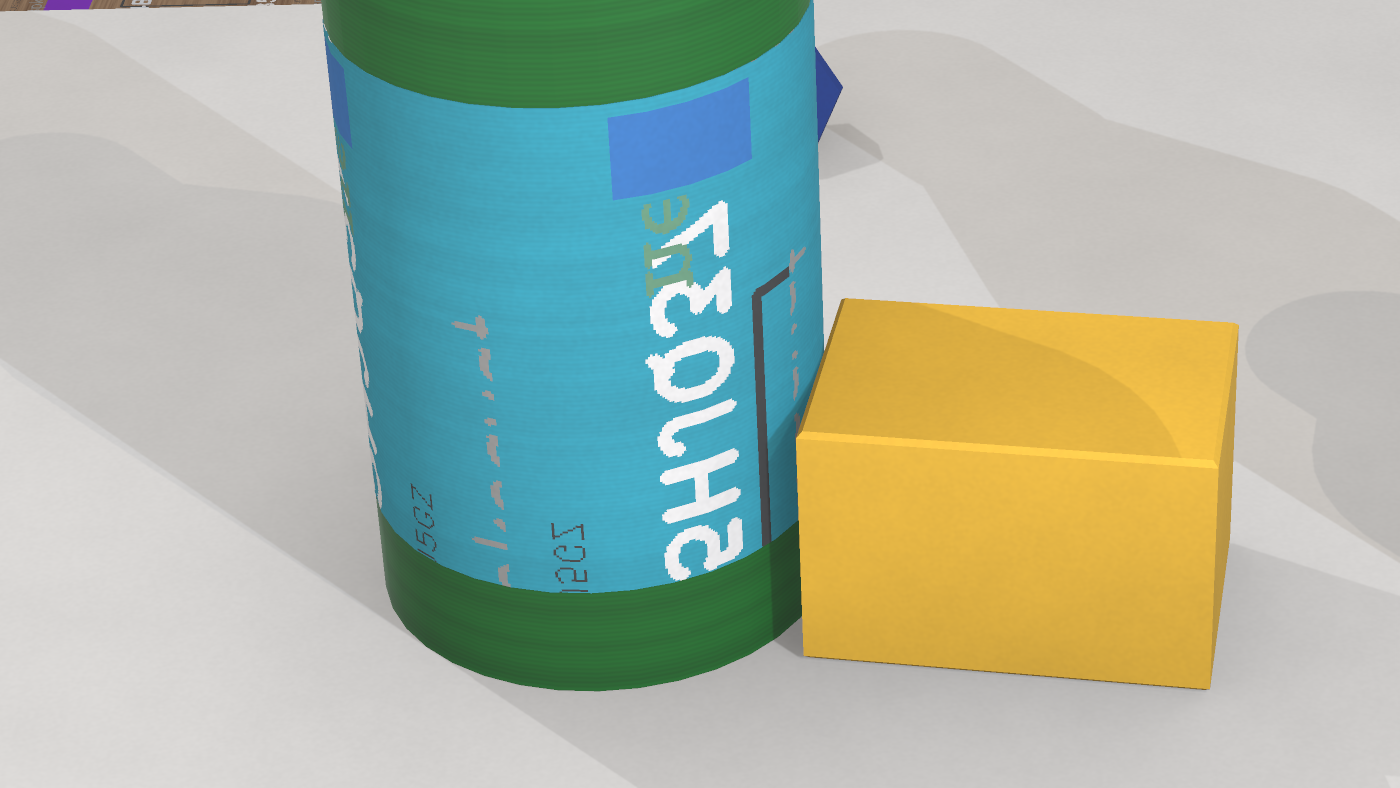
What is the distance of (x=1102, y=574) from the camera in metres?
0.433

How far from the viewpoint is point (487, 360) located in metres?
0.422

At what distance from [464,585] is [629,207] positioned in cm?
6.0

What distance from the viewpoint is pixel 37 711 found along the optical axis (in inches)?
17.58

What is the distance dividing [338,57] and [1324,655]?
142 millimetres

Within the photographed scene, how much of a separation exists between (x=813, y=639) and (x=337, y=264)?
0.126m

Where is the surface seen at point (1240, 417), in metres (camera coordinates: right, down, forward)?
(0.074, 0.003, 0.492)

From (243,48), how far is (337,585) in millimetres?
163

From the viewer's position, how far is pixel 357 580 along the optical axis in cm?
46.8

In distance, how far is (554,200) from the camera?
40.8 centimetres

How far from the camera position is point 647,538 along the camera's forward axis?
0.434 metres

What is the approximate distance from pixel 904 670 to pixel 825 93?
0.456ft

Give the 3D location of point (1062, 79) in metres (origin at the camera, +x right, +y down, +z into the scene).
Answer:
(0.059, -0.051, 0.580)

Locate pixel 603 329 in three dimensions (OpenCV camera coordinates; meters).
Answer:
(-0.011, -0.008, 0.417)

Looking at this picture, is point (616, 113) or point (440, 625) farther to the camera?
point (440, 625)

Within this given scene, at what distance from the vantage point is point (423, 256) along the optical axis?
419mm

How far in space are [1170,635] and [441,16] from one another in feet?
0.387

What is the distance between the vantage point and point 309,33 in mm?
607

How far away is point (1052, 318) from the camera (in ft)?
1.479

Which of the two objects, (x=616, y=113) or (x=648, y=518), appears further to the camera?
(x=648, y=518)
